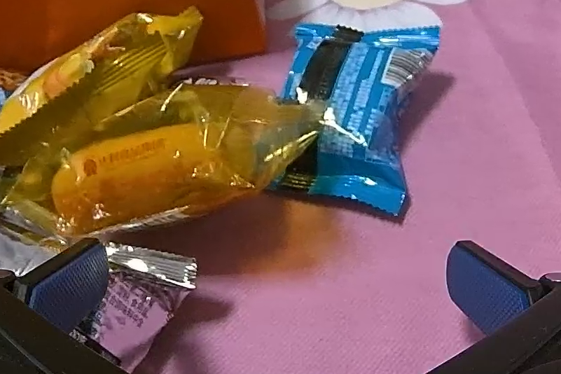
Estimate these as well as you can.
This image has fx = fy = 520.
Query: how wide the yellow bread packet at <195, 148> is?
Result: ~4.5 cm
